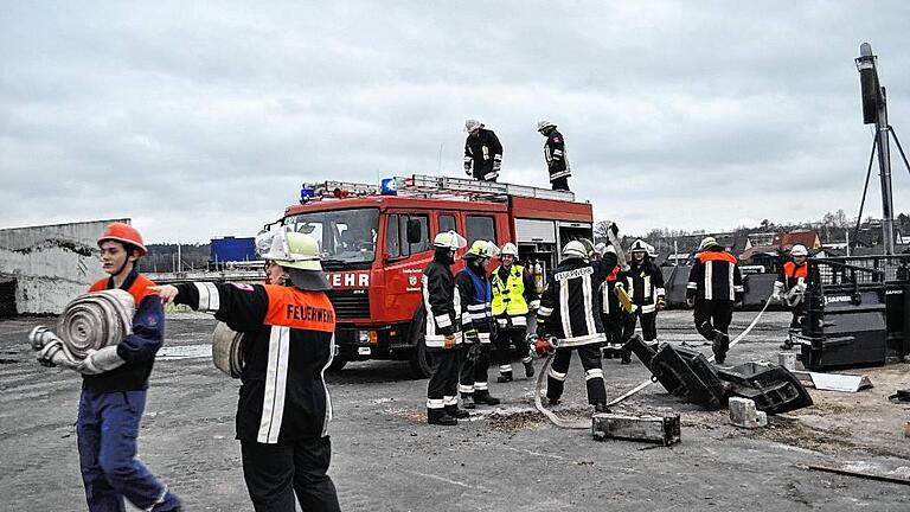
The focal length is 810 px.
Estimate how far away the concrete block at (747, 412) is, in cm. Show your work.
Opposite edges: (728, 413), (766, 413)
Real size ≈ 34.2 cm
Size in pixels = 766 − 728 = 38 px
Depth = focal length × real size ÷ size in pixels = 810 × 34.2 ÷ 38 = 729.0 cm
